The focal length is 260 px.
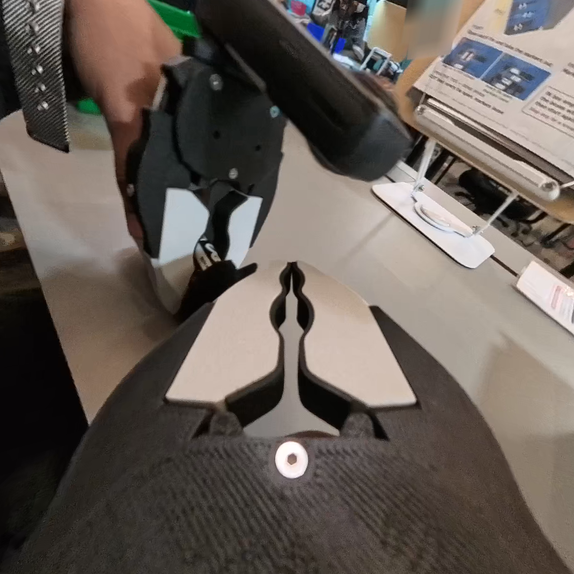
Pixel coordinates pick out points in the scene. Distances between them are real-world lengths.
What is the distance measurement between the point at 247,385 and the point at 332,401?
0.02 m

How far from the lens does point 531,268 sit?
19.28 inches

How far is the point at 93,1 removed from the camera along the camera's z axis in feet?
0.40

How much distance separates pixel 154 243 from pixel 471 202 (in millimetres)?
2287

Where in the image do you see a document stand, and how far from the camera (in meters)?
[438, 221], 0.464 meters

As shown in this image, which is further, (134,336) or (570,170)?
(570,170)

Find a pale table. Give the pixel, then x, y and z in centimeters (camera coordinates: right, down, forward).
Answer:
(353, 235), at (9.2, -7.2, 35.8)

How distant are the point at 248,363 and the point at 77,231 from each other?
22.2cm

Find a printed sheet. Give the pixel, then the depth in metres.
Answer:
(523,65), 0.310 metres

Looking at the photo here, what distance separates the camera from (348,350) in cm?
7.9

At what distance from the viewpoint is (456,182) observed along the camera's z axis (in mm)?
2829

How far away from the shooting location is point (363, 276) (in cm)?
30.5

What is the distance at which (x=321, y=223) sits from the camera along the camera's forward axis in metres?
0.35

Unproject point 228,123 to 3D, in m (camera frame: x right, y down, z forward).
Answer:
(-0.029, -0.083, 0.132)

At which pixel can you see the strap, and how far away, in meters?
(213,279), 0.167 meters

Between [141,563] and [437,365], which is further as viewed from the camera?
[437,365]

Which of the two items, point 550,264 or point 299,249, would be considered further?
point 550,264

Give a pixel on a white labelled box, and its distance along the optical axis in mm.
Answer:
(564, 306), 429 mm

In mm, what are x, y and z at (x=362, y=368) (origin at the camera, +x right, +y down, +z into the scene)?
(21, 23, 74)

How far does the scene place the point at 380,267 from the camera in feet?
1.08

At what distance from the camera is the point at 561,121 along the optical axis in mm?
292

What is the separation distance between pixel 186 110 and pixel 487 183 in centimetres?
223.8
